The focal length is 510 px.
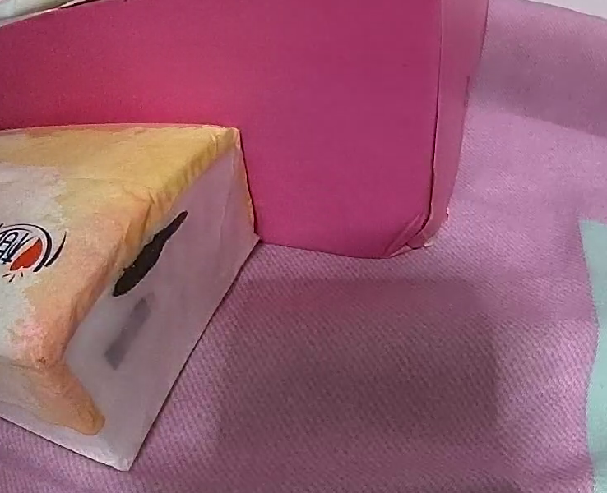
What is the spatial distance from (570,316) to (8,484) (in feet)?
0.56

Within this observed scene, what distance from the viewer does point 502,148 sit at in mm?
219

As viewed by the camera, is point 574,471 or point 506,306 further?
point 506,306

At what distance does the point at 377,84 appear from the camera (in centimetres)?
11.9

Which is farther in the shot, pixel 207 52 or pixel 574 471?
pixel 207 52

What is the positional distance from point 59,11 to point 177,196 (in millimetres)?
76

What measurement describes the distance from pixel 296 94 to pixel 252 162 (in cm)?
2.9

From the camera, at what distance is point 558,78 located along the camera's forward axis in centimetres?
25.2

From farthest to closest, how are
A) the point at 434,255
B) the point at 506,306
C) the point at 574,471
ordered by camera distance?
1. the point at 434,255
2. the point at 506,306
3. the point at 574,471

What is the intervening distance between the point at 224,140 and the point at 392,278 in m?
0.07

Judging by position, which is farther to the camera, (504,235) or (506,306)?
(504,235)

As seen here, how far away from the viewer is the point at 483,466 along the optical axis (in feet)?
0.35

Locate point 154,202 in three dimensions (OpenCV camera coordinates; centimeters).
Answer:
(-3.4, -1.1, 11.5)

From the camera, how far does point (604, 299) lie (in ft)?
0.44

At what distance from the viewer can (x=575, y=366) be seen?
0.403 ft

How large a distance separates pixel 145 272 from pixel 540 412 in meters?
0.10

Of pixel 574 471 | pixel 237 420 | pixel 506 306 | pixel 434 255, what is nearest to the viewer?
pixel 574 471

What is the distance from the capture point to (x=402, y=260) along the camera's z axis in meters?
0.17

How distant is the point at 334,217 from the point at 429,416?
2.67 inches

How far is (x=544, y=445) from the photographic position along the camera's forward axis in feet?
0.35

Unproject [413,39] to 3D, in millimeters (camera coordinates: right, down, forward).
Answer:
(23, -49, 108)

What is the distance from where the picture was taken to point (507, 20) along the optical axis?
250mm

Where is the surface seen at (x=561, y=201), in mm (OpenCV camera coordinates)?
(103, -23, 188)
